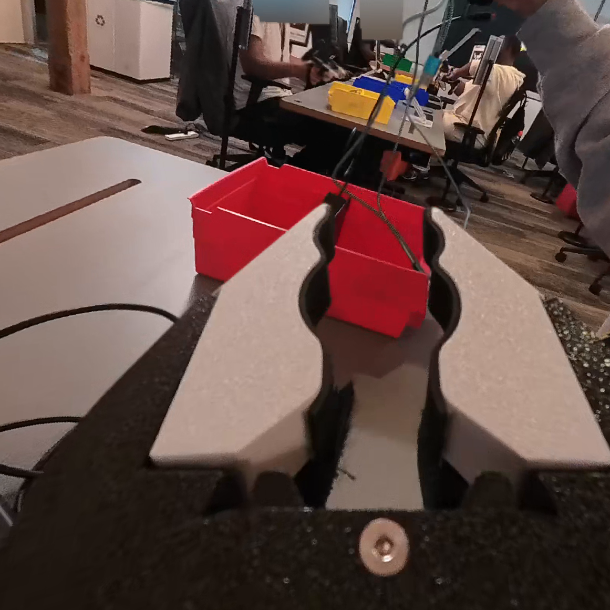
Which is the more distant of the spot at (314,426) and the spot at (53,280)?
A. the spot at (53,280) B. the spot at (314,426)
A
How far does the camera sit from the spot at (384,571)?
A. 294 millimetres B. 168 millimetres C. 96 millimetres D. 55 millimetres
D
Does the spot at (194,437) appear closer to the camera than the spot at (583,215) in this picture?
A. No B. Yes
B
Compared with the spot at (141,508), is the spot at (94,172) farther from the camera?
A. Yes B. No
A
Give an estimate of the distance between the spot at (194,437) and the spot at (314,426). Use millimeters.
19 millimetres
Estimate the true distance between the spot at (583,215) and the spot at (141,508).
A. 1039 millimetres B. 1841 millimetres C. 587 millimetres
C
